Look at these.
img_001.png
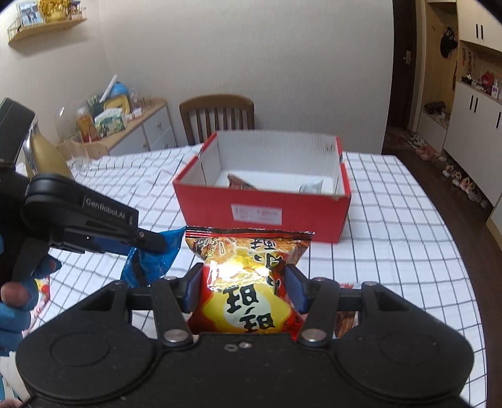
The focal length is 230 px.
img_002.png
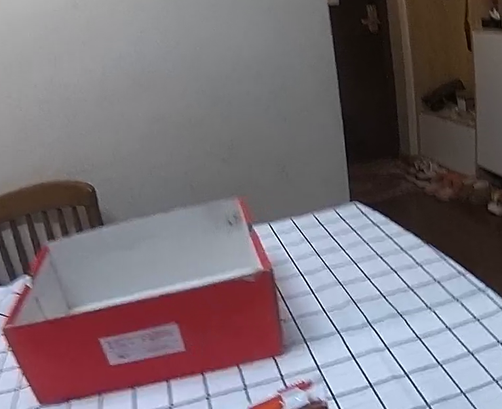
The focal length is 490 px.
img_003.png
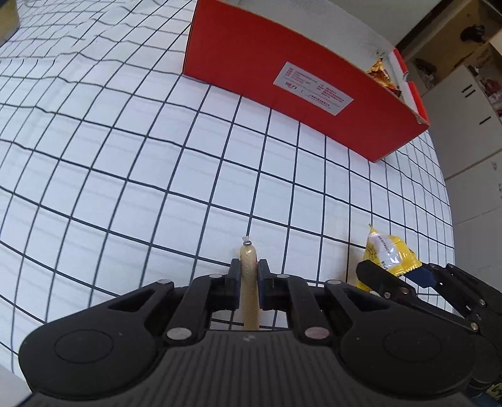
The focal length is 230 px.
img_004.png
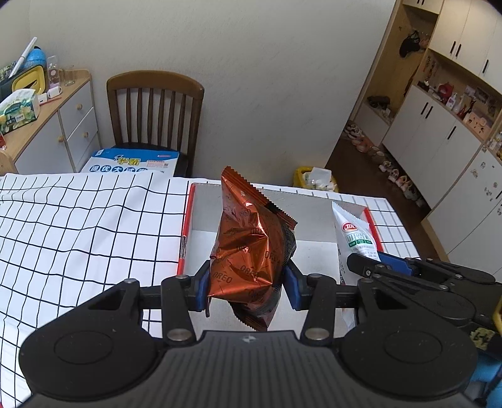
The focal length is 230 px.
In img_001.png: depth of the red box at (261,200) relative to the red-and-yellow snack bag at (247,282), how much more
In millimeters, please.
222 millimetres farther.

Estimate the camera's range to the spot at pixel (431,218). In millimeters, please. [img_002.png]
Approximately 2442 millimetres.

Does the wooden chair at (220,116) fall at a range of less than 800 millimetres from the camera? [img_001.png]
No

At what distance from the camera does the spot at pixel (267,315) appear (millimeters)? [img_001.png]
107 millimetres.

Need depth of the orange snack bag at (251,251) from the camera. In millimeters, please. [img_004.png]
Roughly 124 millimetres.

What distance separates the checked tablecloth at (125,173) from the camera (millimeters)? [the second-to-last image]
179 millimetres, roughly.

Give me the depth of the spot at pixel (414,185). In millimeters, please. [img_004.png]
Its depth is about 1897 millimetres.

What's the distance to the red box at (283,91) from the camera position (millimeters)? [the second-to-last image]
224 millimetres or so.

